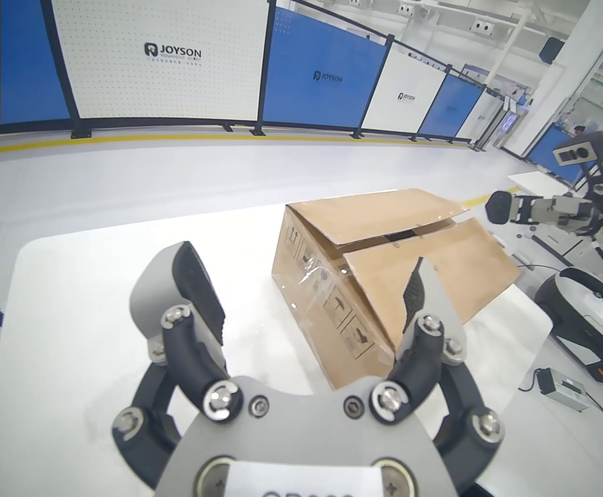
### Report the depth value at the spot at (149, 156). In metres, please.
1.68

### From the camera, how far is the spot at (353, 25)? In metres, please.
2.11

### Work out which of the box near (404, 254) and the spot at (366, 69) is closer to the camera.
box near (404, 254)

### Which is closer: the spot at (134, 177), the spot at (242, 104)?
spot at (134, 177)

### From where this photo was taken, how far away is the spot at (473, 86)? In metres, please.
3.42

### how far between the box near (404, 254) and the spot at (134, 177)
In metres, please.
1.83

